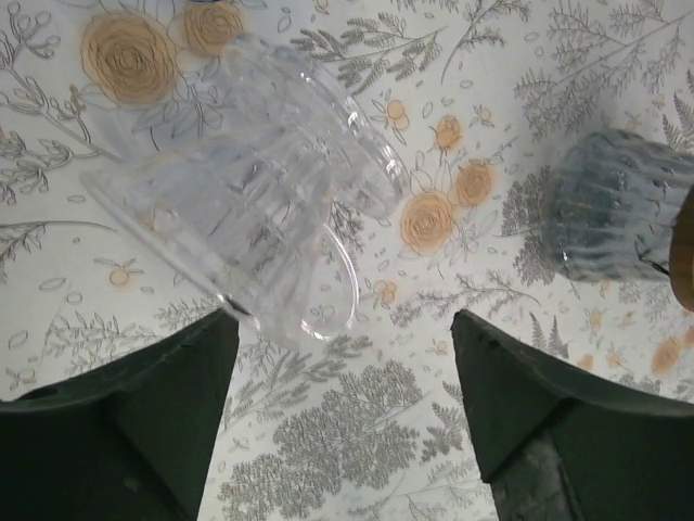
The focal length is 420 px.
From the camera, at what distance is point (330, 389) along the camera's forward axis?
0.910 feet

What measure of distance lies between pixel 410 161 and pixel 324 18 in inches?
3.55

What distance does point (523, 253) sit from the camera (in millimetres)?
310

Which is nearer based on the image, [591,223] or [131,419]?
[131,419]

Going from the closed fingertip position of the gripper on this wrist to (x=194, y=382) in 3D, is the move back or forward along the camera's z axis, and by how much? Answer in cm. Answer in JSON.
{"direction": "back", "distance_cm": 4.1}

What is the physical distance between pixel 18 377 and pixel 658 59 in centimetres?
45.7

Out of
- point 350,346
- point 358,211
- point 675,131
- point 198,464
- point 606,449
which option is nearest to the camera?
point 606,449

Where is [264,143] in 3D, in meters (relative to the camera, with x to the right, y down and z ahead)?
(-0.044, -0.063, 0.221)

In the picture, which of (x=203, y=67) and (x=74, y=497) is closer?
(x=74, y=497)

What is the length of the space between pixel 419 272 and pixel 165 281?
15.4 centimetres

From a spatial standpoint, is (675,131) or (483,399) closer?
(483,399)

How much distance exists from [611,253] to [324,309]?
177 millimetres

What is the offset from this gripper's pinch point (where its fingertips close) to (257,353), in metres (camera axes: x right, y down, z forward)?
(-0.052, 0.033, 0.102)

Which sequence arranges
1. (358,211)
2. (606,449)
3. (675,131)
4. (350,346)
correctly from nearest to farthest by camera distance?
(606,449) → (358,211) → (350,346) → (675,131)

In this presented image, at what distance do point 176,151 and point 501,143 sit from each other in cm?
20.0

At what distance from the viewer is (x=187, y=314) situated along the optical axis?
0.753 ft

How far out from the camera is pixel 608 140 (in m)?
0.277

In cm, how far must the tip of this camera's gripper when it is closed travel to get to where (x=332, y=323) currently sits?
11.8

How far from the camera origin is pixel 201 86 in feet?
0.667

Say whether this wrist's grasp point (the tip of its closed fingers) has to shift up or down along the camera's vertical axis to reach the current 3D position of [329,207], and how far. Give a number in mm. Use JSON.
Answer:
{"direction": "up", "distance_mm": 52}

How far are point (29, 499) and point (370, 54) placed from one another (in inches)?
9.18

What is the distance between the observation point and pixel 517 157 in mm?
285

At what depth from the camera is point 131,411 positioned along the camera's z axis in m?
0.077

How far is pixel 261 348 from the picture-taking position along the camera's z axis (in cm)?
25.2

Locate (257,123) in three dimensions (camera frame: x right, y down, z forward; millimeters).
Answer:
(-47, -73, 217)

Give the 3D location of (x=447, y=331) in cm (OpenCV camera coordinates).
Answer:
(7.1, 4.8, 30.2)

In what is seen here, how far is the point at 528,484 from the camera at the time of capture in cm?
8.6
